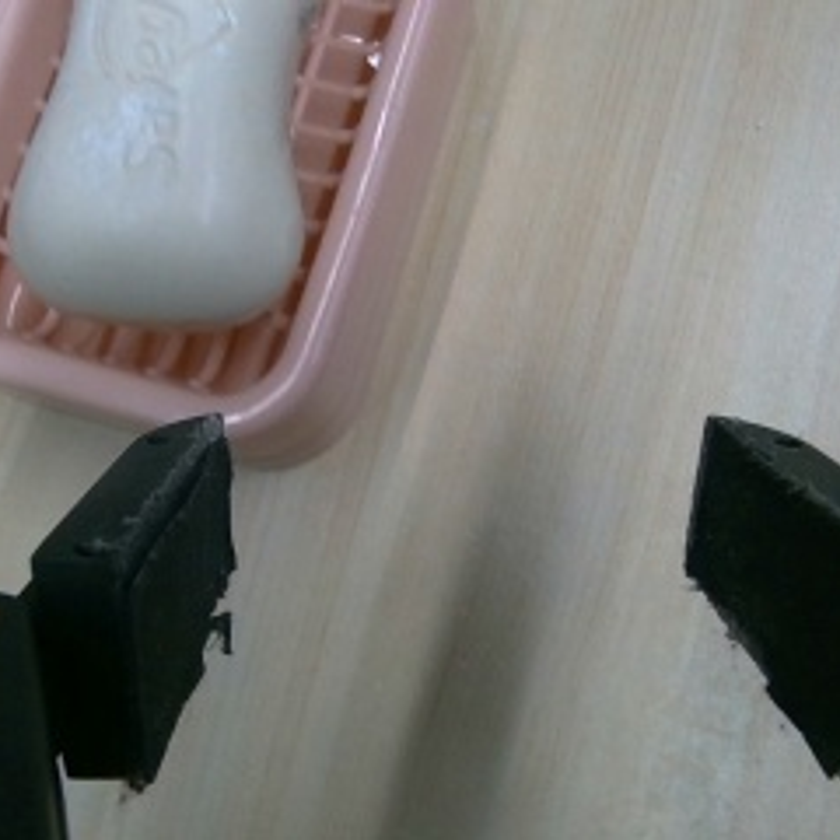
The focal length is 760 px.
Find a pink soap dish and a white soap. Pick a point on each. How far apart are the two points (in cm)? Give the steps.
Pink soap dish: at (288, 372), depth ≈ 12.8 cm
White soap: at (155, 215), depth ≈ 11.8 cm
Difference in the image plane ≈ 3.1 cm
Depth difference = 12.8 − 11.8 = 1.0 cm
Distance = √(difference in the image plane² + depth difference²) = √(3.1² + 1.0²) = 3.3 cm
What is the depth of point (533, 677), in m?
0.148
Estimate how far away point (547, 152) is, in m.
0.164
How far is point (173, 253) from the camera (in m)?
0.119
